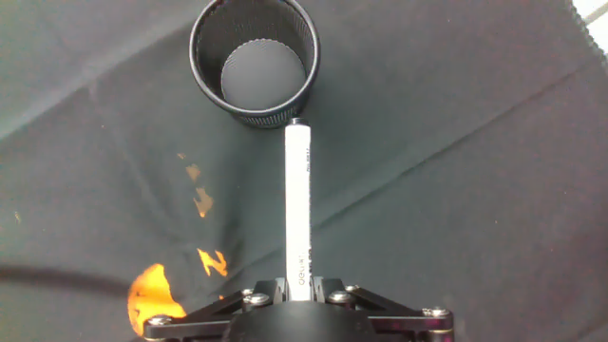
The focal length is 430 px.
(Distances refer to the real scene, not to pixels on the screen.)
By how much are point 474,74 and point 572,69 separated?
92mm

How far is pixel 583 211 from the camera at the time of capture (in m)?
0.393

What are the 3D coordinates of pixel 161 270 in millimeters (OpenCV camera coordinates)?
(-127, 91, 378)

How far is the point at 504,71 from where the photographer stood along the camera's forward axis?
15.63 inches

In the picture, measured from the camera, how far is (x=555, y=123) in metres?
0.396

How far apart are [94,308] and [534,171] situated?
41.0 centimetres

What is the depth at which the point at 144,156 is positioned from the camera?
0.383 metres

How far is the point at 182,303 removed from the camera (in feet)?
1.237

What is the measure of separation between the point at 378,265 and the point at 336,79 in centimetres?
17.3

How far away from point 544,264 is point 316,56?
0.283 meters

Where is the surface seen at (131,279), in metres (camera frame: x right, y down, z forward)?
(-0.153, 0.098, 0.377)

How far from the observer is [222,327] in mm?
118

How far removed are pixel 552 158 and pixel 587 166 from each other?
3.4 centimetres

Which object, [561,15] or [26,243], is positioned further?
[561,15]

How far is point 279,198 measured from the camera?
0.385 m

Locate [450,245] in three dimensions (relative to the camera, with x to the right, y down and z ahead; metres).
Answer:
(0.130, 0.071, 0.388)

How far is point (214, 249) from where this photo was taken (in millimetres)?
380

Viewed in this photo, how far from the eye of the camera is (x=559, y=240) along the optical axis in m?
0.391
